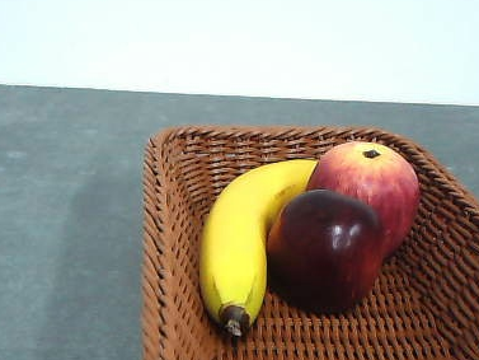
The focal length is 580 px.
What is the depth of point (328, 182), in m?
0.347
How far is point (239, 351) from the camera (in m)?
0.299
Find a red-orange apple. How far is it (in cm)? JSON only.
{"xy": [365, 171], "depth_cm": 34.1}
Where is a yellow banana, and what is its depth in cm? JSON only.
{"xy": [249, 202], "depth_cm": 36.3}
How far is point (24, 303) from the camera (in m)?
0.345
